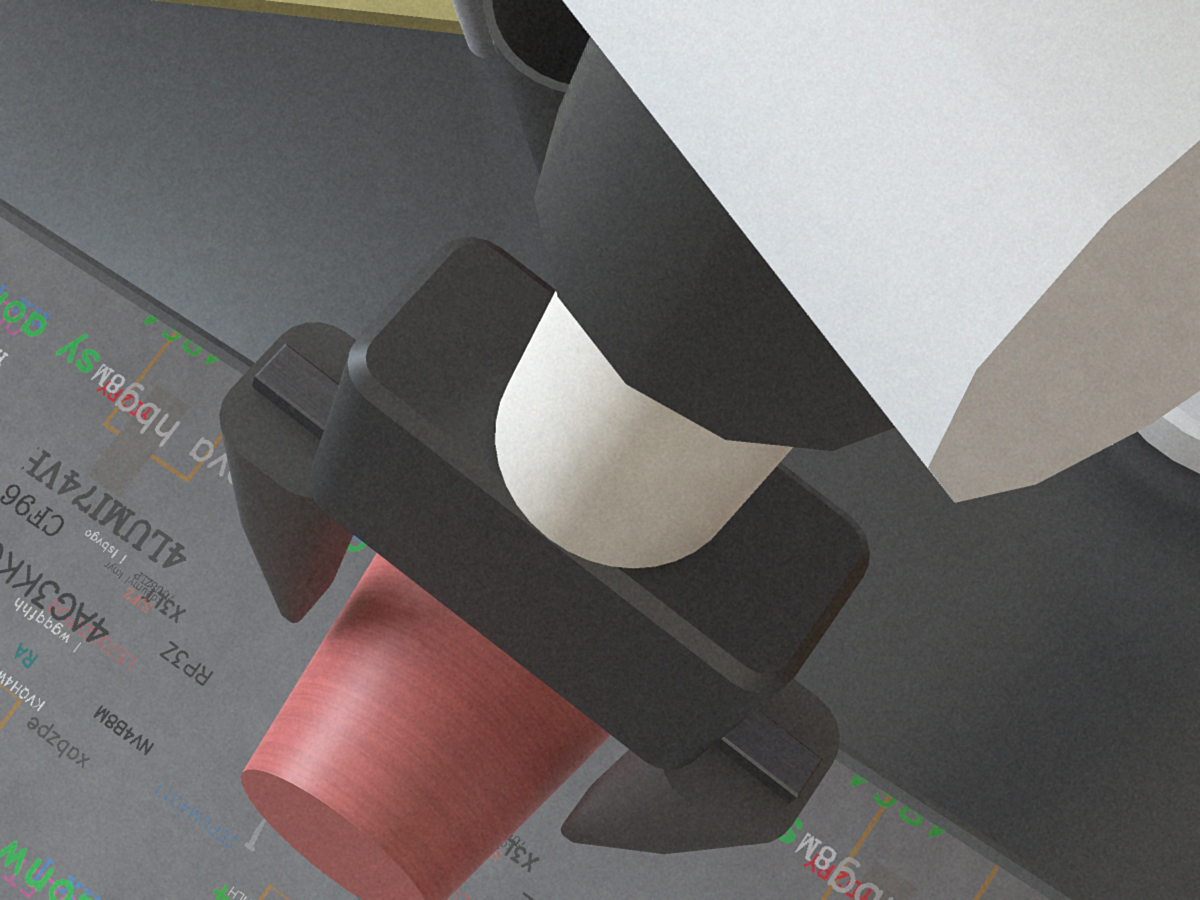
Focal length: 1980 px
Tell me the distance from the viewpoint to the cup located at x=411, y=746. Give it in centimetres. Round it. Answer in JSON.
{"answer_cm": 45}
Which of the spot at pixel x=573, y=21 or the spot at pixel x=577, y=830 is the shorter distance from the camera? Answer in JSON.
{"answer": "spot at pixel x=577, y=830"}
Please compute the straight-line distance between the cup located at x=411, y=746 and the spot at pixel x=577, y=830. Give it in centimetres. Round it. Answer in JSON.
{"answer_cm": 4}
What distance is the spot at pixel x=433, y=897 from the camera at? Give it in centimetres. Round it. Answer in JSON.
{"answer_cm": 45}
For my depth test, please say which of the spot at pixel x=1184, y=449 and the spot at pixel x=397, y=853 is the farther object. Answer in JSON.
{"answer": "spot at pixel x=1184, y=449"}
